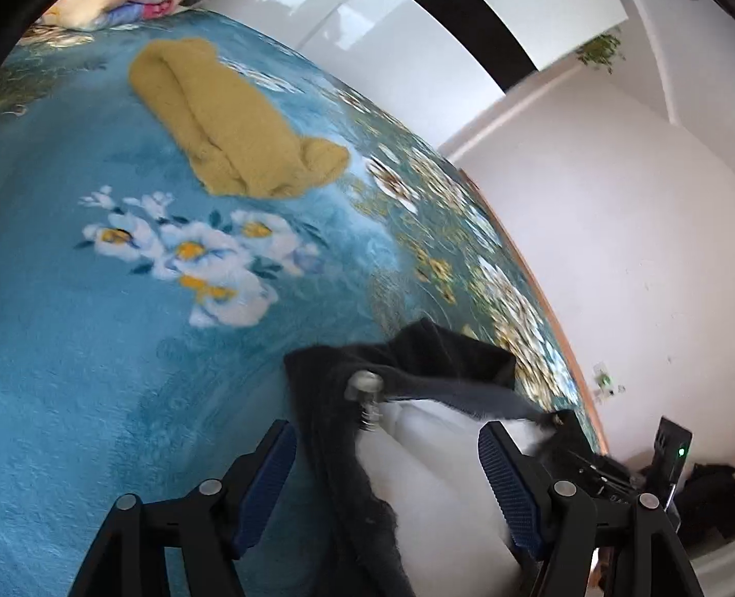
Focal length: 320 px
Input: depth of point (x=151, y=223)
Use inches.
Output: 8.0 inches
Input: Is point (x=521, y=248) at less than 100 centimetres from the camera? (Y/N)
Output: N
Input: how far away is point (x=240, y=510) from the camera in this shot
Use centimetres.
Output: 5.9 centimetres
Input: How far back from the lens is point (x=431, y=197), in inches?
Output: 29.5 inches
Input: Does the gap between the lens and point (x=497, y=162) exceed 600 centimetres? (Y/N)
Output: N
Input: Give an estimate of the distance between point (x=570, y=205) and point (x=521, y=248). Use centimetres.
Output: 56.6 centimetres
